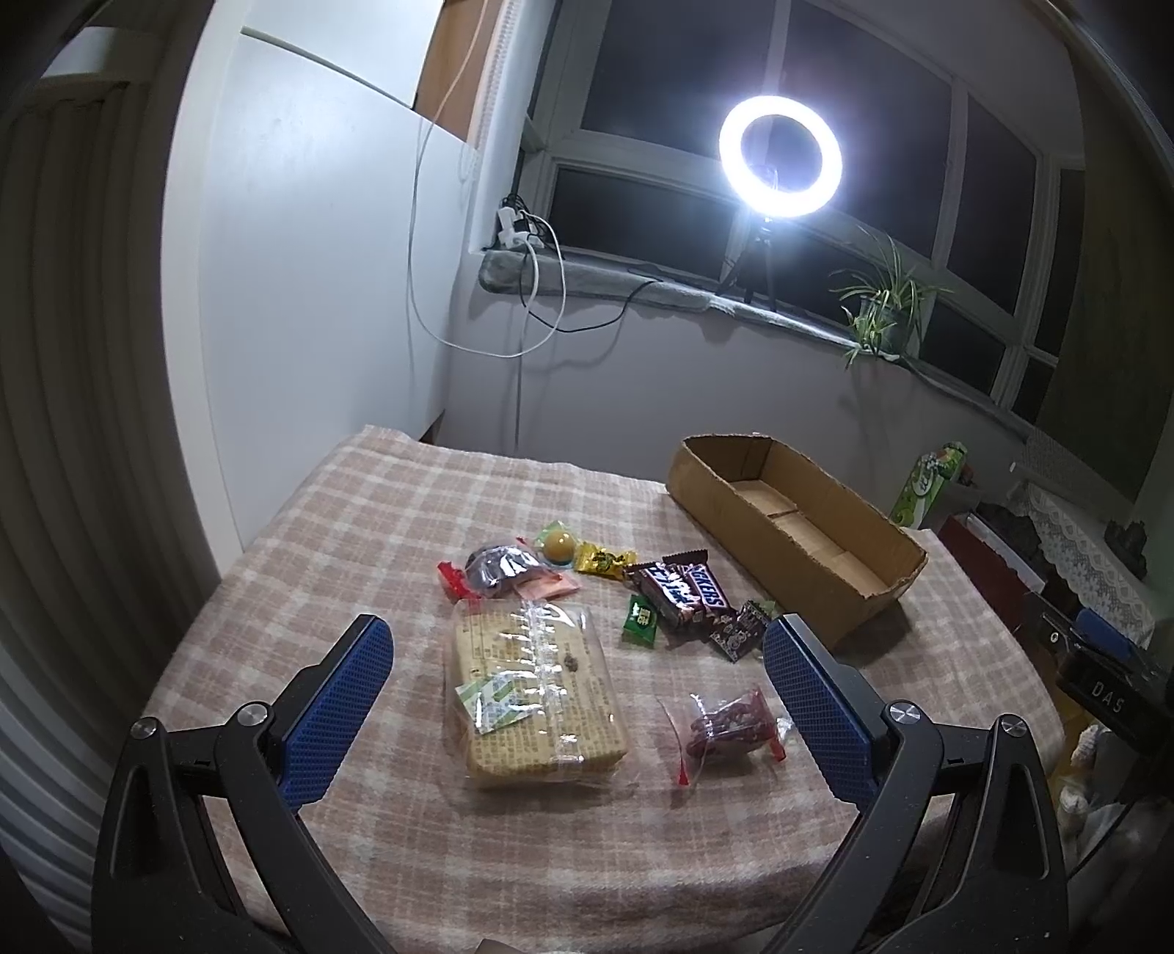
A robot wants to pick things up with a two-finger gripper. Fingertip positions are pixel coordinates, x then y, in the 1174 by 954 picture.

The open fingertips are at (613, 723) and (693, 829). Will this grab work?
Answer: No

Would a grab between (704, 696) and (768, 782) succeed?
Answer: Yes

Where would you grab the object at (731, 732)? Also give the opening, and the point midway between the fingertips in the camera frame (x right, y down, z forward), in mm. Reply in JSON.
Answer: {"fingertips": [[700, 710], [745, 778]], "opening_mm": 52, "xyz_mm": [82, 146, 219]}

